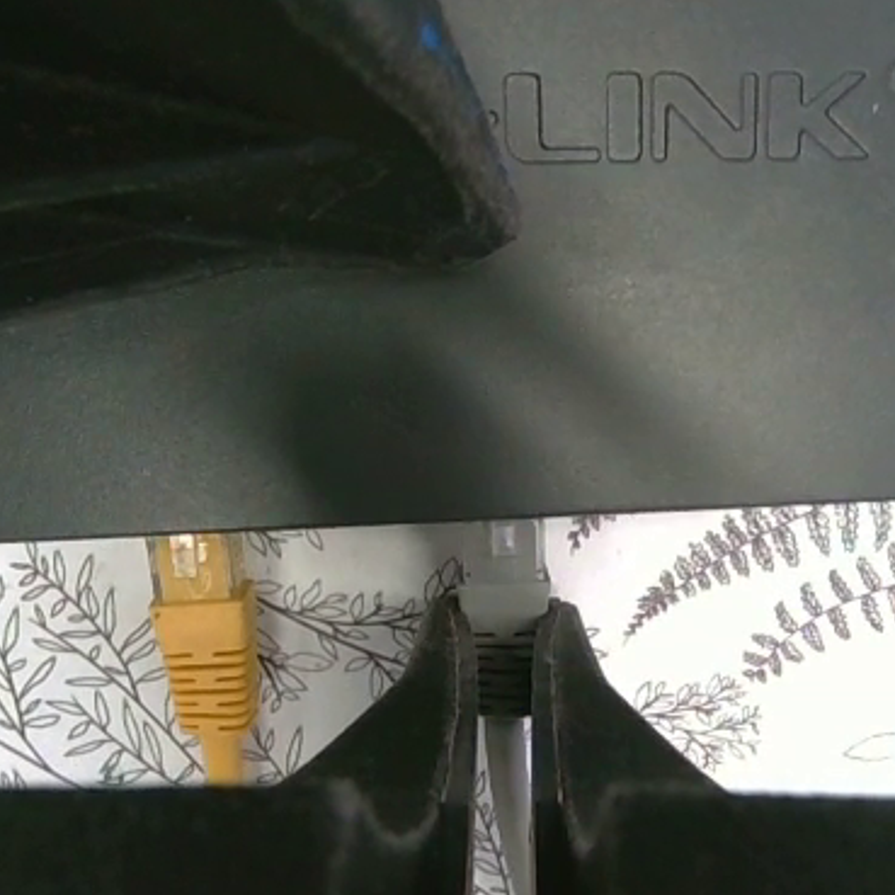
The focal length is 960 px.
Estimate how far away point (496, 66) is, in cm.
10.7
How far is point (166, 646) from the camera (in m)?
0.136
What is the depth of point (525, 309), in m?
0.114
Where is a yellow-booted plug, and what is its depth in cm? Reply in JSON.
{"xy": [204, 602], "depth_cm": 13.5}
